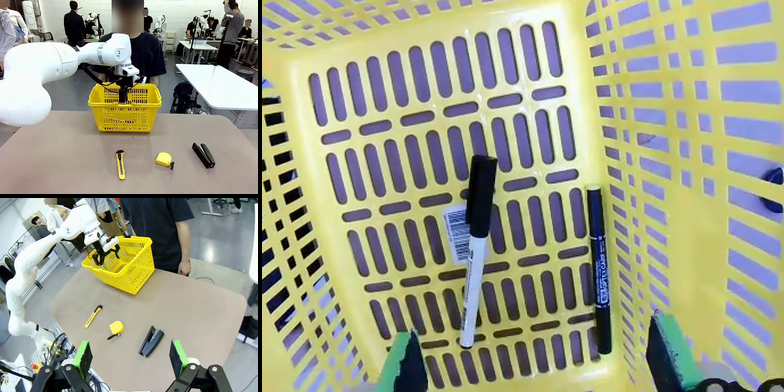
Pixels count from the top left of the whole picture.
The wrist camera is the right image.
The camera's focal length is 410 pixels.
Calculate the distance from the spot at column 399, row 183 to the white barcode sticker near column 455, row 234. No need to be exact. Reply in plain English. My estimate is 5 centimeters.
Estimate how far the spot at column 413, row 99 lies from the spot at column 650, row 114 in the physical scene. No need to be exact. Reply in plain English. I'd say 14 centimeters.
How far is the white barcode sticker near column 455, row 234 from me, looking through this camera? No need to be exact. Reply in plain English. Its depth is about 27 centimeters.
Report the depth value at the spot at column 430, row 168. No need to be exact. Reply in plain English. It's 25 centimeters away.
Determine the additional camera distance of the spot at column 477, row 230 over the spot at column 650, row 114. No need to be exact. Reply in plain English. The spot at column 477, row 230 is farther by 7 centimeters.
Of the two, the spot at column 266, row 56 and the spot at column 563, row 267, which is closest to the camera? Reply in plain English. The spot at column 266, row 56 is closest.
